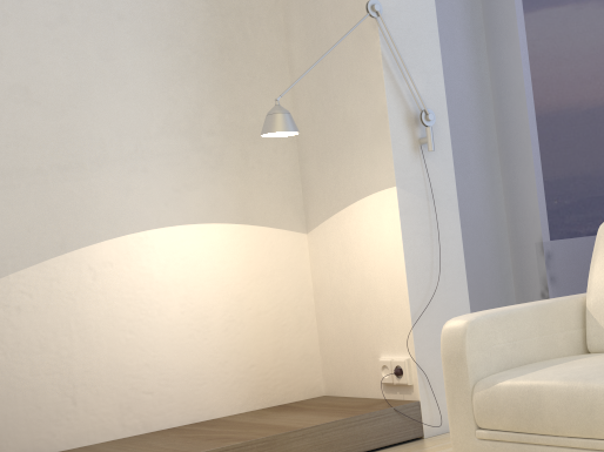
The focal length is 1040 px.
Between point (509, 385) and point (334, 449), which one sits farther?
point (334, 449)

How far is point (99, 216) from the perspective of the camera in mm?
4468

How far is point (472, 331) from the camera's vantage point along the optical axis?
3363mm

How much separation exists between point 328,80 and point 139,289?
1275mm

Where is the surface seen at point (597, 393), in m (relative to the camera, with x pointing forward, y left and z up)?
(2.89, -0.84, -0.48)

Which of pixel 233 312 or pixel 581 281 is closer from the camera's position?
pixel 233 312

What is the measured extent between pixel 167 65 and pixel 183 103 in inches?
7.3

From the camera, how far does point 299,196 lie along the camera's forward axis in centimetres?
504

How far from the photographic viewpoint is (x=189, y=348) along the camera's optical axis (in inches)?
183

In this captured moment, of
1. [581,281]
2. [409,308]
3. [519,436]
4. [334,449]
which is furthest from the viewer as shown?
[581,281]

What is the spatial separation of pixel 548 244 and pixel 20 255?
13.4ft

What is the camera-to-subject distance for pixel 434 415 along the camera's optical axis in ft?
14.6

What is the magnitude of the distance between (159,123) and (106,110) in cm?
25

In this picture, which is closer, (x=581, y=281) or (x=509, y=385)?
(x=509, y=385)

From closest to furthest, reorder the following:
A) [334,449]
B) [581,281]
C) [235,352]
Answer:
[334,449] < [235,352] < [581,281]

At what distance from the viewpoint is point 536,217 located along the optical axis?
722cm

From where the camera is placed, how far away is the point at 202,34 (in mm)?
4827

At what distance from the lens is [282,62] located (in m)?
5.06

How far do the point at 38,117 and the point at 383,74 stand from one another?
1.44 meters

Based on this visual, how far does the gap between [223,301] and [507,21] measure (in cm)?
362

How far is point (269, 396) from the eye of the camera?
191 inches

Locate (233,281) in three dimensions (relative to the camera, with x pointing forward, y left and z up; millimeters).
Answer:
(4792, 309, -251)

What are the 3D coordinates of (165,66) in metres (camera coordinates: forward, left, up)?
(4.70, 0.60, 0.71)
